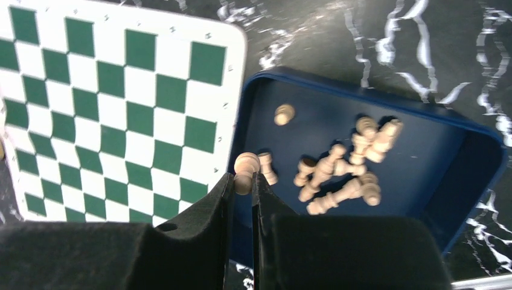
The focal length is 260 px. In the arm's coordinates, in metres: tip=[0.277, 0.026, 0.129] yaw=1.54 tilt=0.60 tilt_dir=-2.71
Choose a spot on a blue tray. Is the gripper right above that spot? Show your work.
Blue tray: at (436, 173)
Where the gripper would land: (242, 178)
Offset right in the picture ≈ 0.141 m
Offset up in the picture ≈ -0.033 m
Picture right, in the arm's axes = (cos(yaw), sin(yaw)) = (cos(1.54), sin(1.54)) = (0.031, 1.000)
Picture up, in the arm's axes = (-sin(yaw), cos(yaw)) = (-1.000, 0.031)
Move = offset right * picture right + offset up * picture up = 0.141 * (0.031, 1.000) + (-0.033) * (-1.000, 0.031) = (0.037, 0.140) m
Target = tip + move = (0.277, 0.026) + (0.037, 0.140) = (0.314, 0.166) m
Length of the move = sqrt(0.037^2 + 0.140^2) = 0.145 m
Lined up (within 0.02 m)? 0.145 >= 0.02, so no
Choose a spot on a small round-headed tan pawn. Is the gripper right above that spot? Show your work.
Small round-headed tan pawn: at (285, 111)
Where the gripper would land: (242, 178)
Offset right in the picture ≈ 0.006 m
Offset up in the picture ≈ 0.019 m
Picture right, in the arm's axes = (cos(yaw), sin(yaw)) = (cos(1.54), sin(1.54)) = (0.031, 1.000)
Picture up, in the arm's axes = (-sin(yaw), cos(yaw)) = (-1.000, 0.031)
Move = offset right * picture right + offset up * picture up = 0.006 * (0.031, 1.000) + 0.019 * (-1.000, 0.031) = (-0.019, 0.007) m
Target = tip + move = (0.277, 0.026) + (-0.019, 0.007) = (0.258, 0.033) m
Length of the move = sqrt((-0.019)^2 + 0.007^2) = 0.02025 m
Lined up (within 0.02 m)? 0.02025 >= 0.02, so no
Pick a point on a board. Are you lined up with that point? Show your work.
Board: at (121, 75)
Where the gripper would land: (242, 178)
Offset right in the picture ≈ -0.174 m
Offset up in the picture ≈ 0.046 m
Picture right, in the arm's axes = (cos(yaw), sin(yaw)) = (cos(1.54), sin(1.54)) = (0.031, 1.000)
Picture up, in the arm's axes = (-sin(yaw), cos(yaw)) = (-1.000, 0.031)
Move = offset right * picture right + offset up * picture up = -0.174 * (0.031, 1.000) + 0.046 * (-1.000, 0.031) = (-0.051, -0.173) m
Target = tip + move = (0.277, 0.026) + (-0.051, -0.173) = (0.226, -0.147) m
Length of the move = sqrt((-0.051)^2 + (-0.173)^2) = 0.180 m
Lined up (within 0.02 m)? 0.180 >= 0.02, so no
